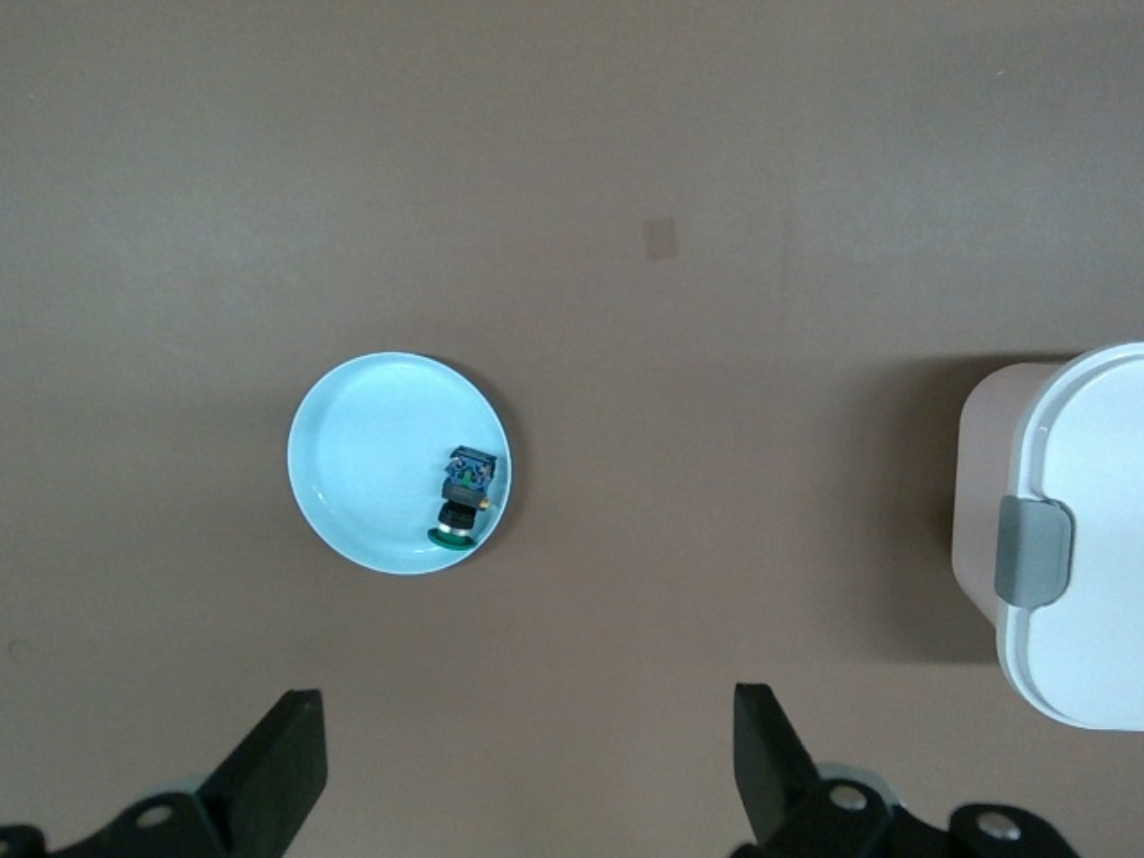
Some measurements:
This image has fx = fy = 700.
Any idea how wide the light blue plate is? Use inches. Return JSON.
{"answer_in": 7}
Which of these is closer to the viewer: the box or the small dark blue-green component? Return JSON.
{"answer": "box"}
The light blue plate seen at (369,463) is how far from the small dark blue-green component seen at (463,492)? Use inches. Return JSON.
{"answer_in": 4}
